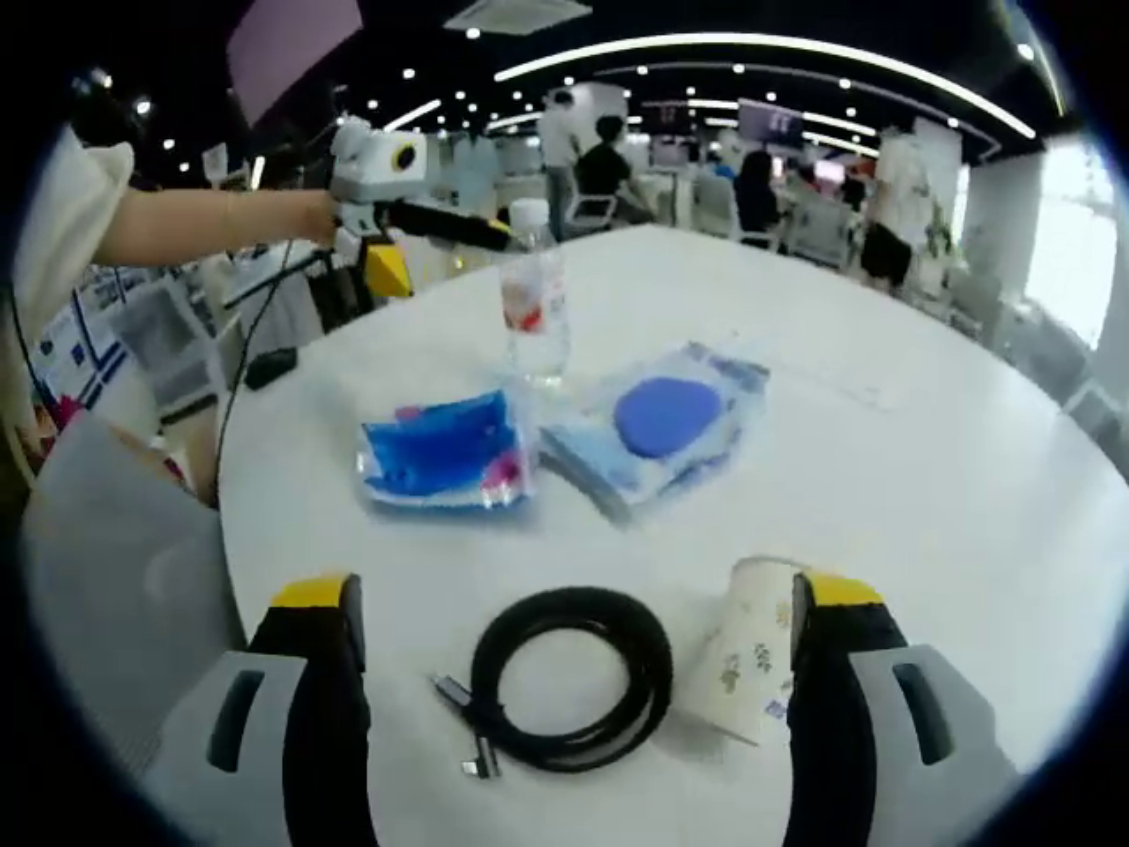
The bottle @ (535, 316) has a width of 5 centimeters.
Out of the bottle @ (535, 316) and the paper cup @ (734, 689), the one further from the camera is the bottle.
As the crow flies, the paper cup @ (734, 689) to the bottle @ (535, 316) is 31 centimeters.
